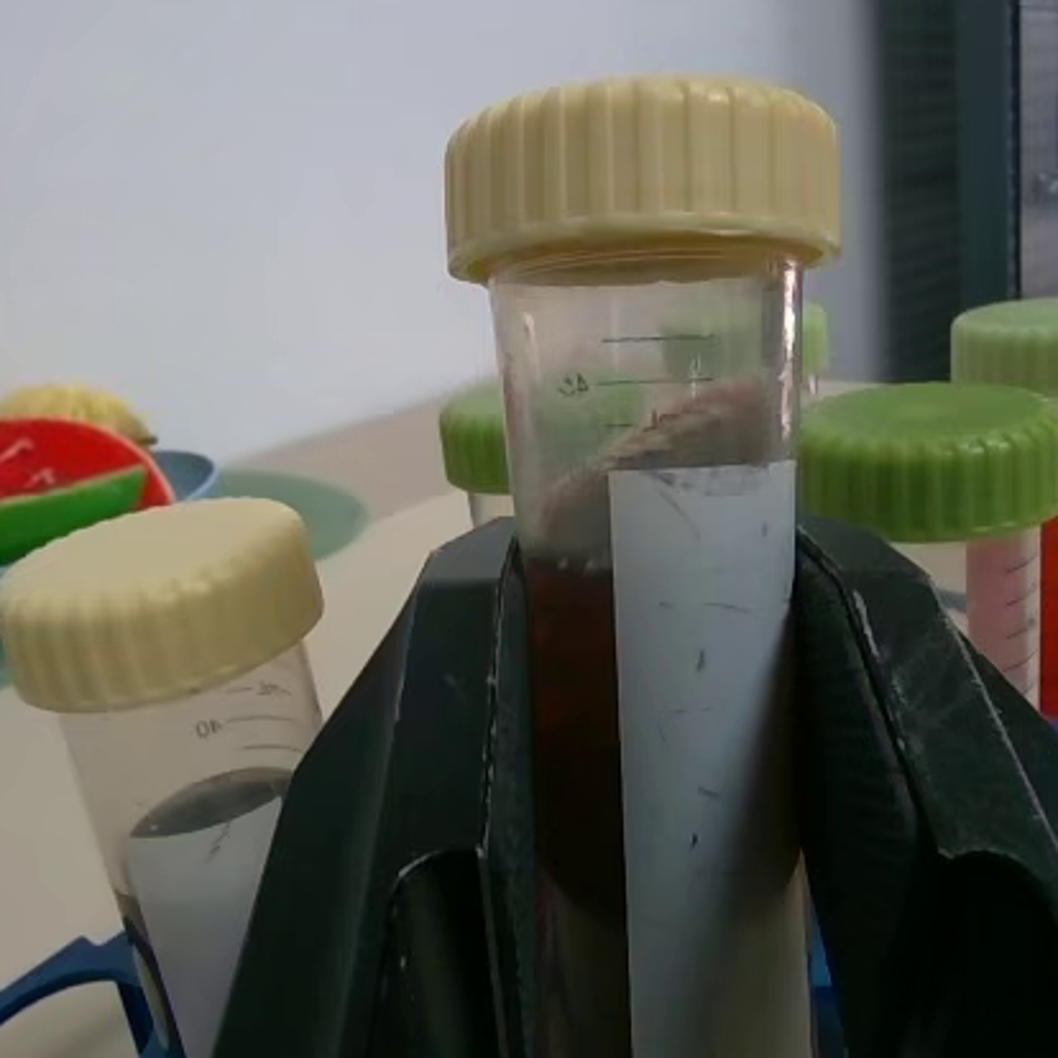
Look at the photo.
| the cream cap near (640, 172)_width (millimeters) | 13 |
| the cream cap near (640, 172) long side (millimeters) | 31 |
| the cream cap near (640, 172) distance from lens (millimeters) | 72 |
